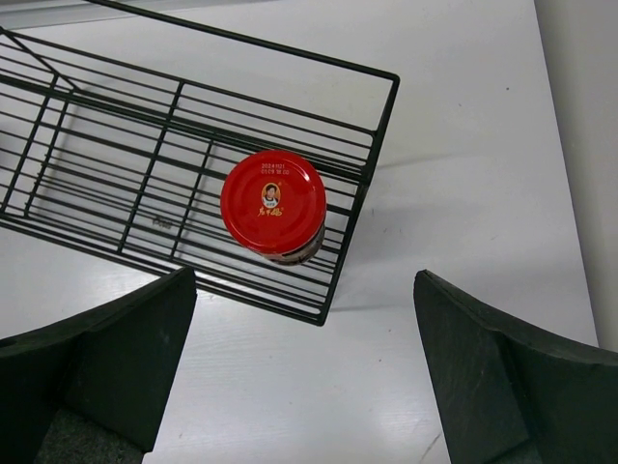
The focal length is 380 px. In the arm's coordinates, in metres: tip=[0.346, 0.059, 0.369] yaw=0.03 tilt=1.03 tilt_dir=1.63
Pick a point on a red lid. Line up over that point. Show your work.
Red lid: pixel (273, 195)
Going straight down, the gripper lands at: (326, 286)
Offset right in the image ≈ -0.026 m
Offset up in the image ≈ 0.052 m
Image right, in the arm's axes = (cos(yaw), sin(yaw)) = (cos(0.03), sin(0.03)) = (1.000, 0.030)
Image up, in the arm's axes = (-sin(yaw), cos(yaw)) = (-0.030, 1.000)
Move = offset right × image right + offset up × image up = -0.026 × (1.000, 0.030) + 0.052 × (-0.030, 1.000) = (-0.028, 0.051) m
New position = tip + move = (0.346, 0.059) + (-0.028, 0.051) = (0.318, 0.110) m
Distance to move = √((-0.028)² + 0.051²) = 0.058 m
Lined up already (within 0.02 m)? 0.058 ≥ 0.02, so no
